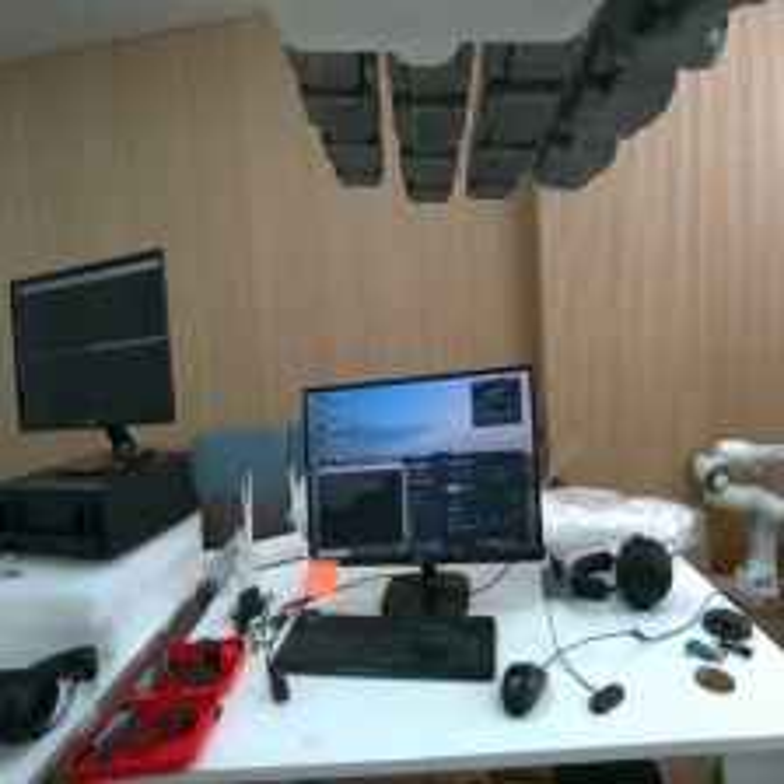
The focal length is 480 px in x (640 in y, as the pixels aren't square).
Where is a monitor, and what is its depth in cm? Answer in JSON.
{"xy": [432, 470], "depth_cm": 110.1}
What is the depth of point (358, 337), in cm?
278.1
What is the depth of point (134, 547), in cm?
116.8
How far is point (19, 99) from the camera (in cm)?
283.1
